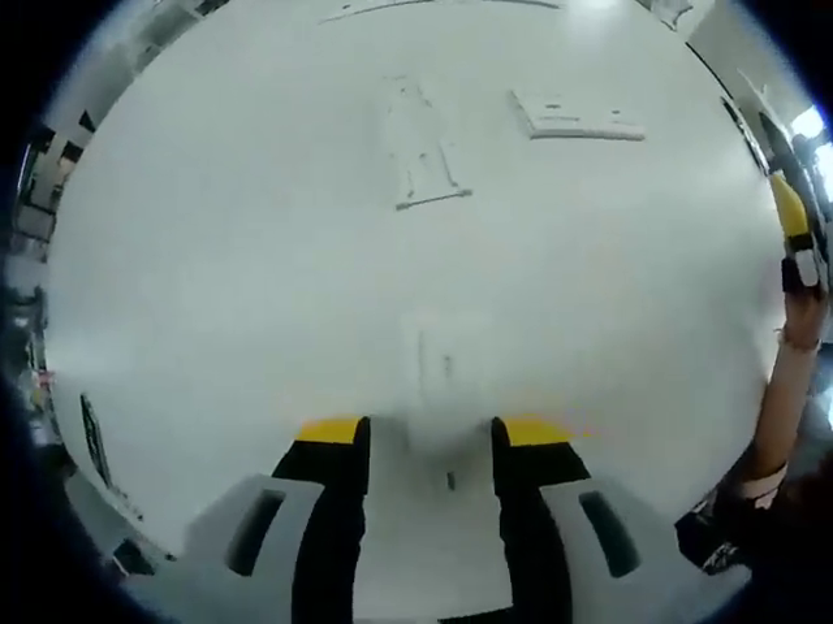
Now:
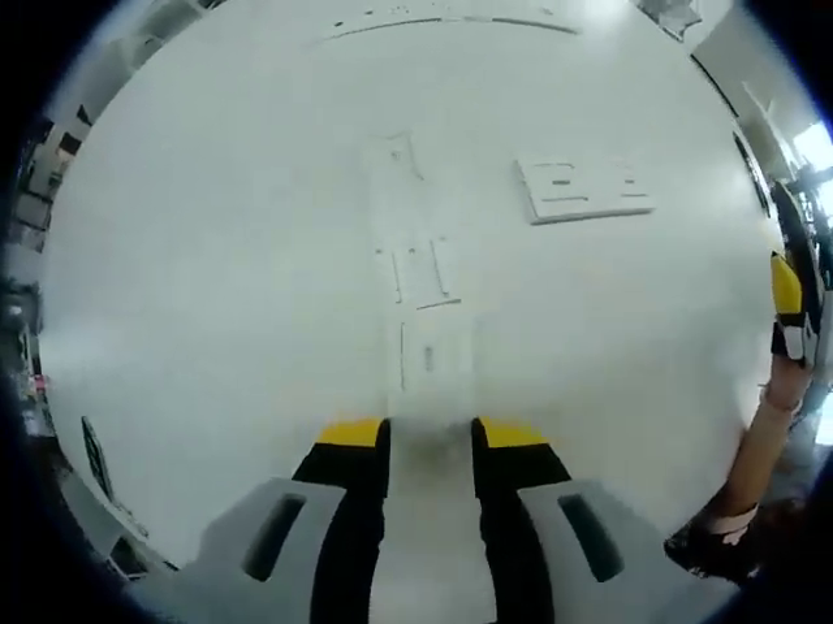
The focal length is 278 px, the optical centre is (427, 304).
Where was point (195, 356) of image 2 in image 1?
[204, 368]
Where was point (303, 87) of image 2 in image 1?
[302, 96]
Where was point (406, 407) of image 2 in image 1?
[416, 414]
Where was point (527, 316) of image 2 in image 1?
[535, 319]
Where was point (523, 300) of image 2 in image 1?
[530, 303]
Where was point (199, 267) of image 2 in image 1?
[205, 279]
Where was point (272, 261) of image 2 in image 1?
[278, 272]
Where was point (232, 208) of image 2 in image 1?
[235, 220]
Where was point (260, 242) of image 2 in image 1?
[265, 253]
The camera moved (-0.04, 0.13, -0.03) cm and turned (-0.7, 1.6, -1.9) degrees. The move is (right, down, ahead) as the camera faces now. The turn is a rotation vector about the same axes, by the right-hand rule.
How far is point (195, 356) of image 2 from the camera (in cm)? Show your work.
In image 1: (204, 368)
Lens distortion: too large to triangulate
Depth ≈ 12.1 cm
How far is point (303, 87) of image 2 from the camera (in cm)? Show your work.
In image 1: (302, 96)
Lens distortion: too large to triangulate
Depth ≈ 13.2 cm
